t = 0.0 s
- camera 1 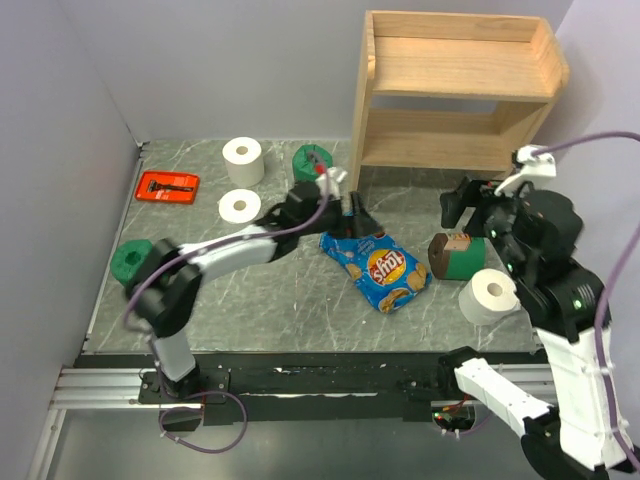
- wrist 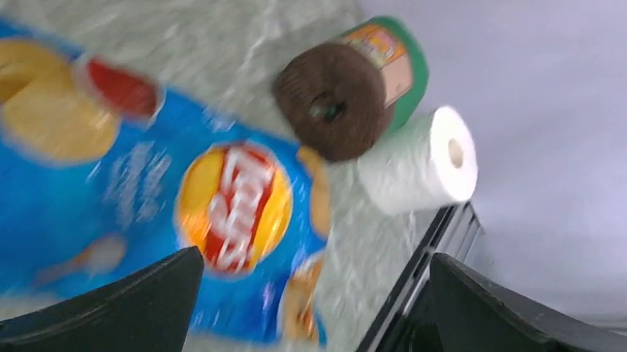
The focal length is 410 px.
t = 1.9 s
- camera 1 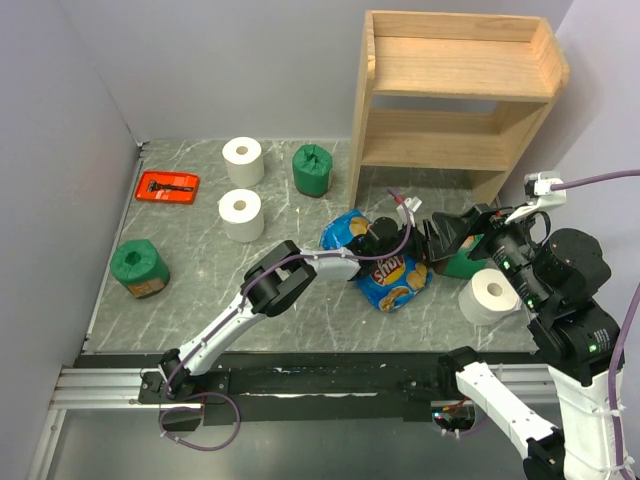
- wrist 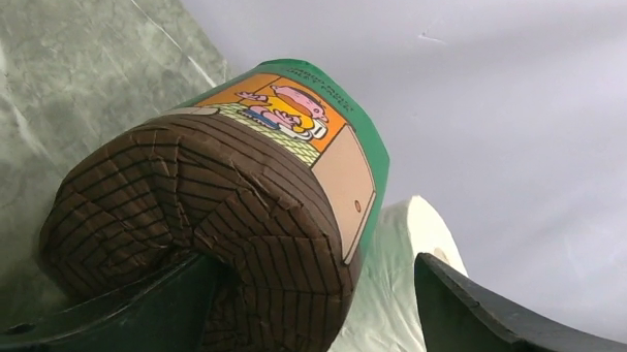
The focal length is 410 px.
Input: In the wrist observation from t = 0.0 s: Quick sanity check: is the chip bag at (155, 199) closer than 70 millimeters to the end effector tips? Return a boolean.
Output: false
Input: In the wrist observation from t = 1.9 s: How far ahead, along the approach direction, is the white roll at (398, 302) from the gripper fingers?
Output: 21 millimeters
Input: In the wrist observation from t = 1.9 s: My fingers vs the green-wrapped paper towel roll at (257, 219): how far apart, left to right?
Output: left 14 millimeters
